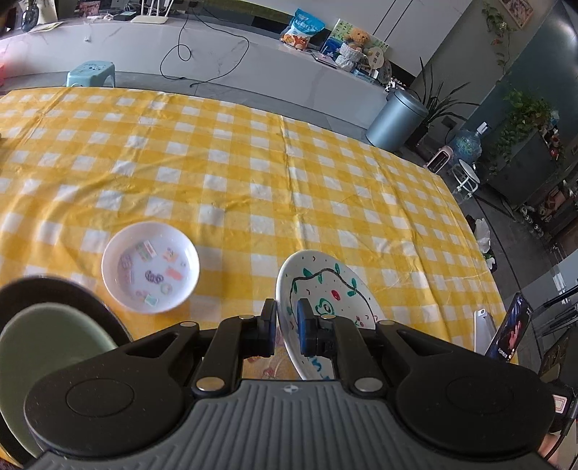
1. need distance the phone @ (509, 329) to the grey bin @ (396, 121)
(Unit: centimetres)
141.0 centimetres.
2. So how far away from us is the phone @ (509, 329) in this picture in centimetres?
30.4 centimetres.
3. Would you say the yellow checked tablecloth @ (235, 174) or the white painted plate @ (327, 293) is farther from the camera?
The yellow checked tablecloth.
4. Depth-wise, how much farther is the long grey bench @ (217, 69) than the blue stool @ (91, 72) in centimetres?
44.4 centimetres.
